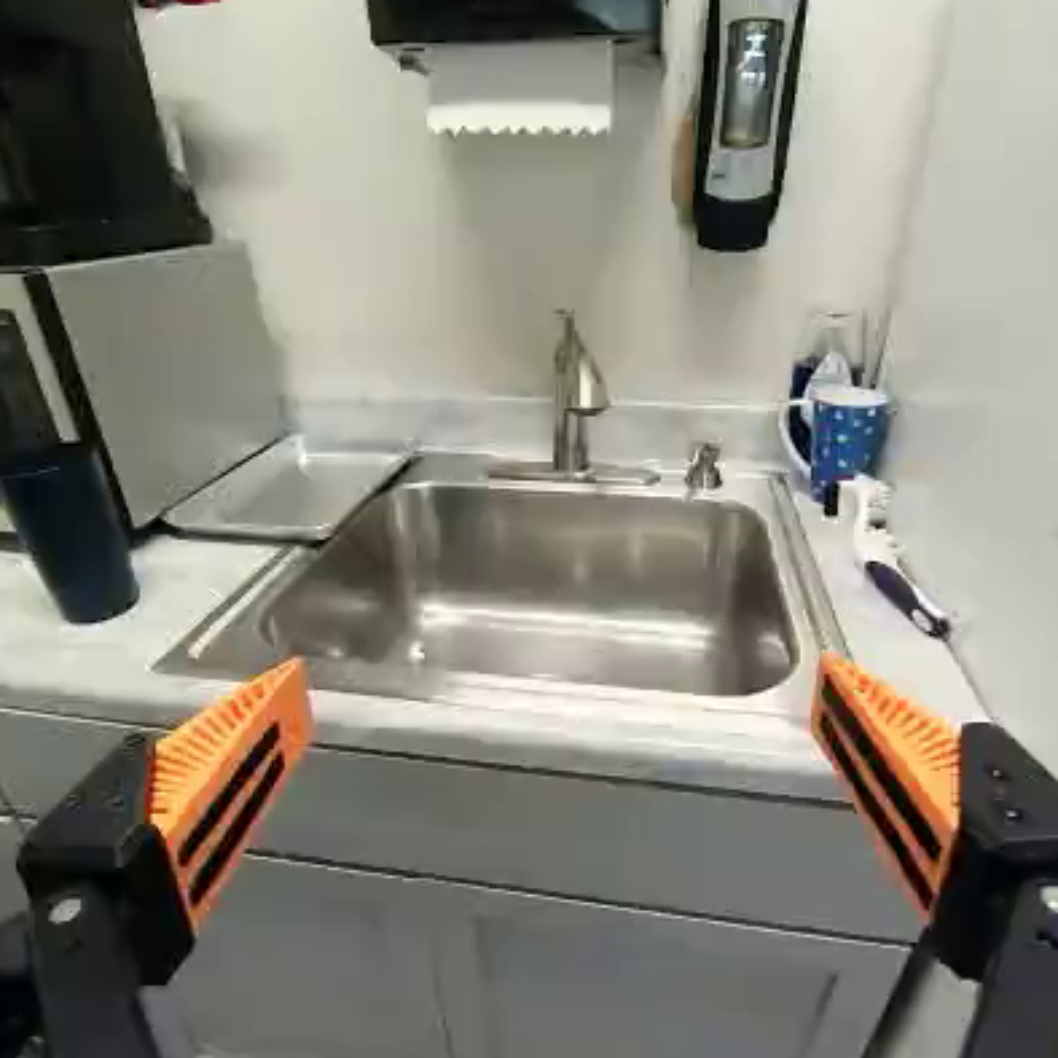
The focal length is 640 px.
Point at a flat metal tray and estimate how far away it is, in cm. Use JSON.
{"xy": [291, 490], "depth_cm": 91.9}
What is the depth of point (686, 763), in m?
0.490
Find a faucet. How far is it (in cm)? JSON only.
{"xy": [581, 393], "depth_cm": 70.7}
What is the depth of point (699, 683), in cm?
82.3
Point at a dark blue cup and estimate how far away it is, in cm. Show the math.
Position in the image: (71, 530)
Opposite edges: (43, 464), (112, 618)
Size in pixels = sqrt((112 - 43)^2 + (618 - 464)^2) = 169 px
Physical size ≈ 16.7 cm
Depth = focal length * physical size / size in pixels = 640 * 16.7 / 169 = 63.2 cm
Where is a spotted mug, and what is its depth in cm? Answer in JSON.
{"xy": [844, 436], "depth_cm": 78.5}
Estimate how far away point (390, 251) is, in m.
0.933
